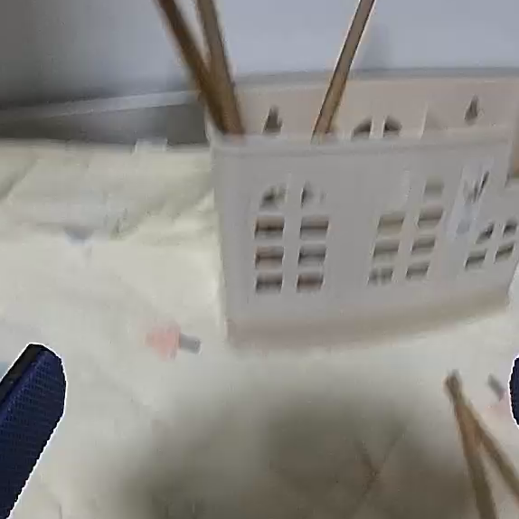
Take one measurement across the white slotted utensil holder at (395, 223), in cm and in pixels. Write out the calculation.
True size ≈ 14.9 cm
Edges: (375, 77), (390, 329)
Size in the image = √((390 - 375)² + (329 - 77)²) = 252 px
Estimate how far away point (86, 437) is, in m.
0.262
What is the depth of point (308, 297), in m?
0.303
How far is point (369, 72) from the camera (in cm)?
39.7
